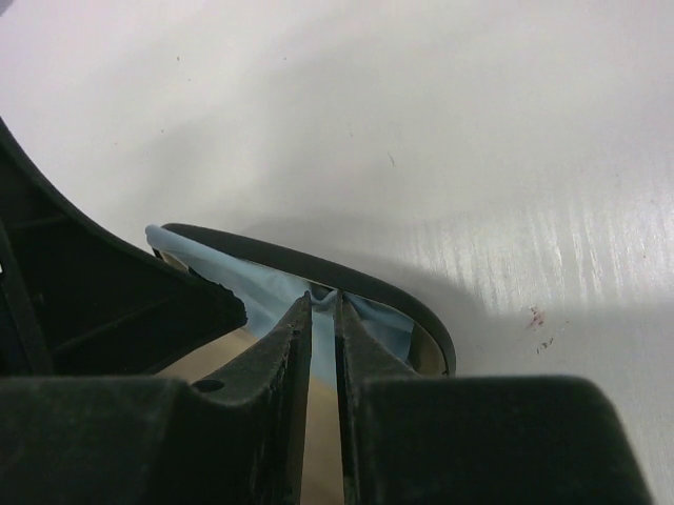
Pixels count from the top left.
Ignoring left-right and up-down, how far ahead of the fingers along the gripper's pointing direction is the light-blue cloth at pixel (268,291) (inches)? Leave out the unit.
0.7
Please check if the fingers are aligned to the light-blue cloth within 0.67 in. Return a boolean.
false
